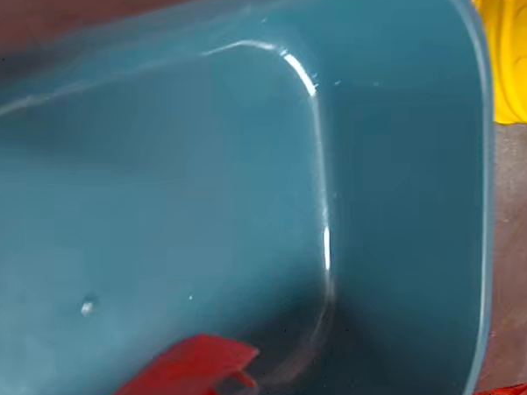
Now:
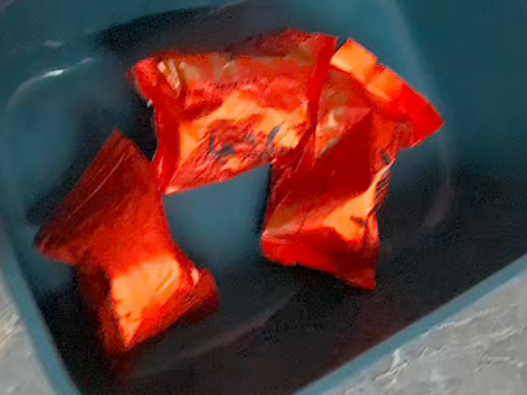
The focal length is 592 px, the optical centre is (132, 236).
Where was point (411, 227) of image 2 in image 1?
[273, 370]
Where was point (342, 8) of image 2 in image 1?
[250, 97]
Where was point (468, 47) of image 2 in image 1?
[390, 189]
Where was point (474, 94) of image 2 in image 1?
[379, 239]
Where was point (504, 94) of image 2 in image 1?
[413, 259]
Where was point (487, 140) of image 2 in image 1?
[377, 293]
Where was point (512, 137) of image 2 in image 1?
[406, 307]
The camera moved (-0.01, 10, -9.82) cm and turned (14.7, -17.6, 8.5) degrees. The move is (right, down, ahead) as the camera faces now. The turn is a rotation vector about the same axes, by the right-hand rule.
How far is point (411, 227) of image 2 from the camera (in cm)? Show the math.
In image 1: (273, 370)
Lens distortion: small, but non-square pixels can throw off triangulation
Estimated depth: about 29.5 cm
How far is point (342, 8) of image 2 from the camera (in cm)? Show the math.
In image 1: (250, 97)
Lens distortion: small, but non-square pixels can throw off triangulation
Estimated depth: about 29.5 cm
